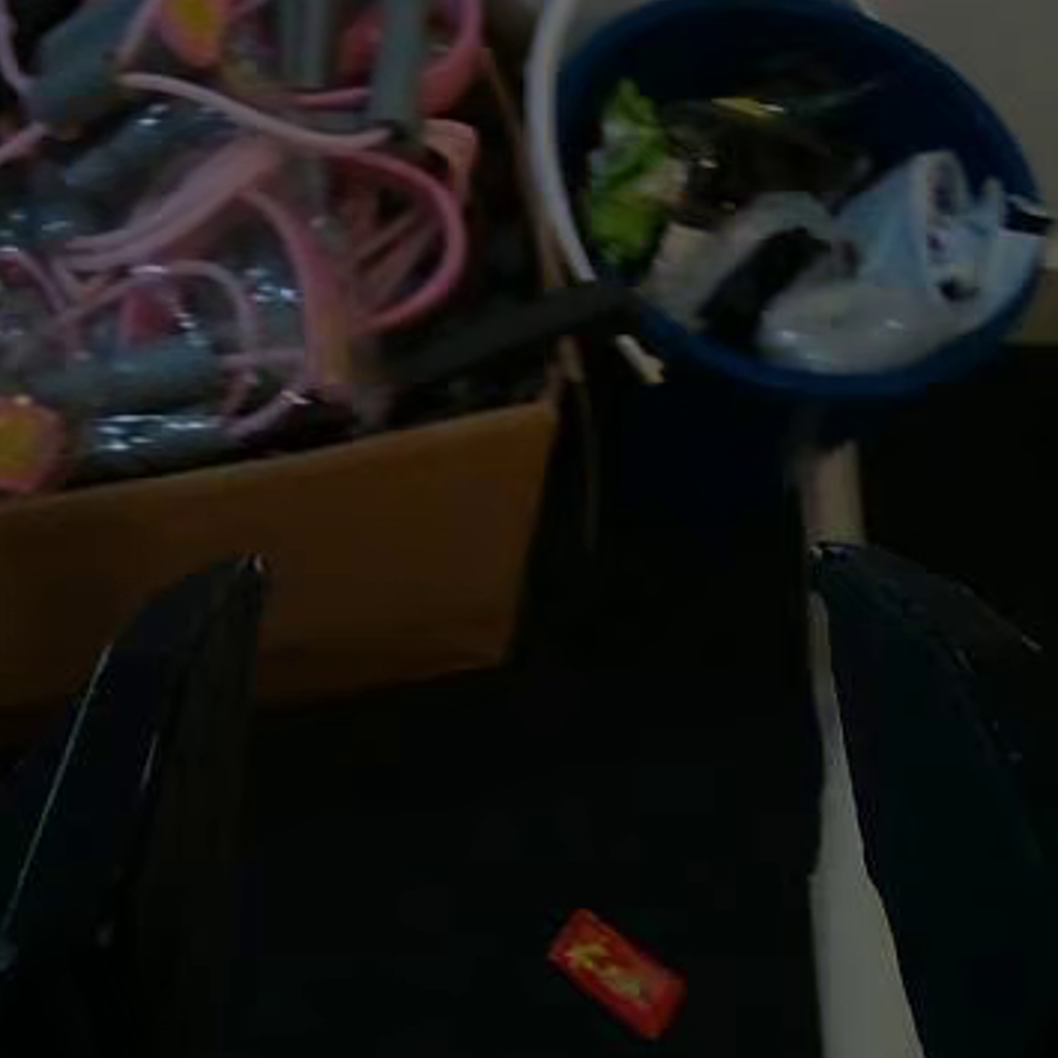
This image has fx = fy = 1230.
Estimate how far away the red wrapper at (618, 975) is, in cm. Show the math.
Real size ≈ 8.4 cm
Edge pixels: (560, 933), (674, 1016)
Apparent size = √((674 − 560)² + (1016 − 933)²) = 141 px
Depth = focal length × real size / apparent size = 1230 × 8.4 / 141 = 73.3 cm
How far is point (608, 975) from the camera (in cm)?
78.0
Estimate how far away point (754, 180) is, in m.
0.780
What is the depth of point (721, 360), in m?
0.692
